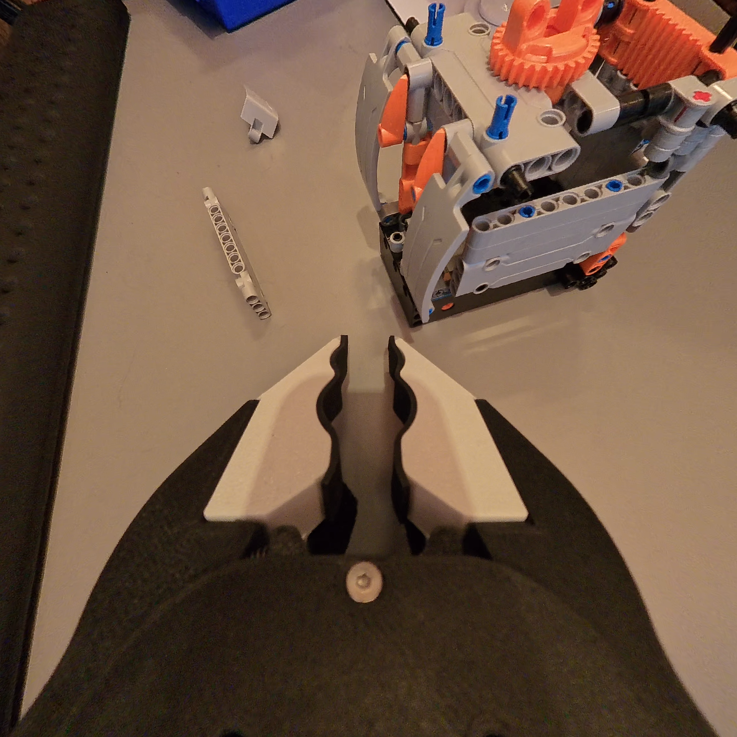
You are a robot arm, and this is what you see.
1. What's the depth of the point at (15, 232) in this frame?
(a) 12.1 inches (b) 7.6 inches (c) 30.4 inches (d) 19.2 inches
b
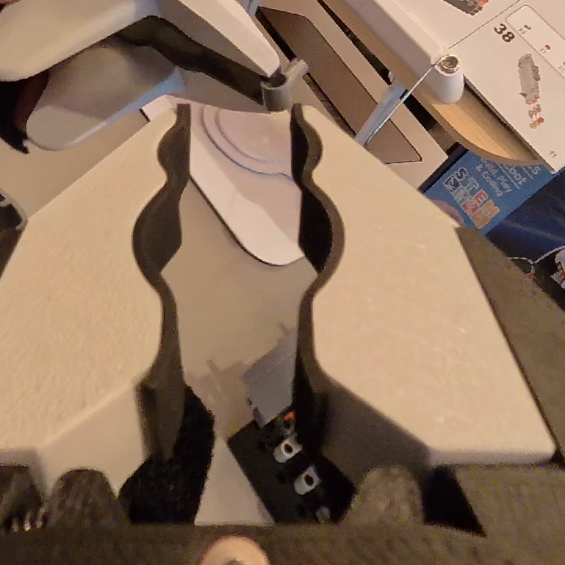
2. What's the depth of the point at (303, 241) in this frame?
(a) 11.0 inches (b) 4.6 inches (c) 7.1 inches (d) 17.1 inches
b
